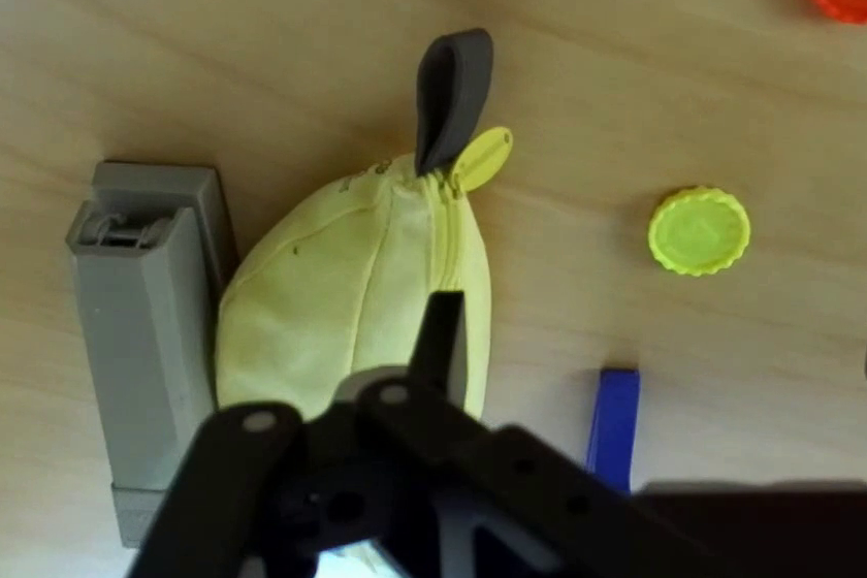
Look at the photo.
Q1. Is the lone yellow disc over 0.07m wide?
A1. no

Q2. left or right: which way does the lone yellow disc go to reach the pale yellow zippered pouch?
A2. left

